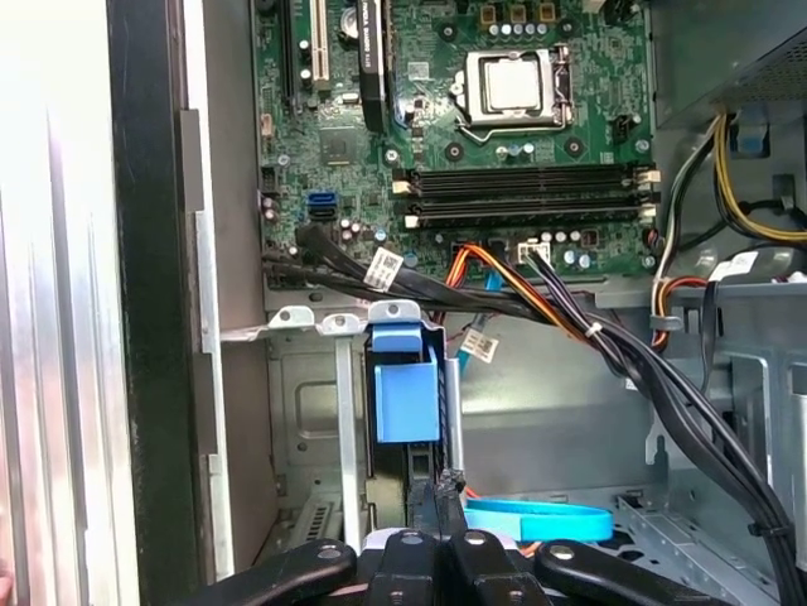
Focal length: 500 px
How wide is the CPU socket at (506, 89), for grasping purposes in cm? Approx. 5.0 cm
Give me the range from the camera to the motherboard at (430, 126). Measure in cm. Approx. 30.8 cm
What's the range from the camera to the CPU socket at (506, 89) in cm? Approx. 30.6 cm
Figure out the length of the CPU socket at (506, 89). Measure in cm. Approx. 7.3 cm
